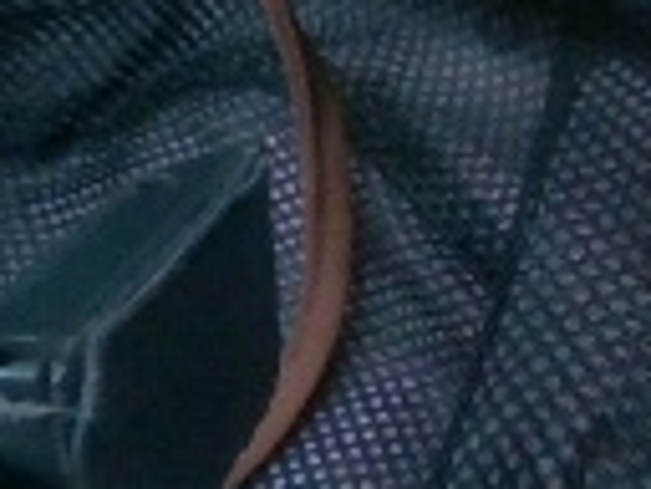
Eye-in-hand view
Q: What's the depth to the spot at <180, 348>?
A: About 8.3 cm.
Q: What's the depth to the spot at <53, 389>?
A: About 7.1 cm.
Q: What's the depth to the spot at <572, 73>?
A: About 15.2 cm.
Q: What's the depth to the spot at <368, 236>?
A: About 18.4 cm.
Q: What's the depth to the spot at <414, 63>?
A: About 17.2 cm.
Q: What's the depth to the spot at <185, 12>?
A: About 19.5 cm.
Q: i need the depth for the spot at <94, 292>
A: About 7.9 cm.
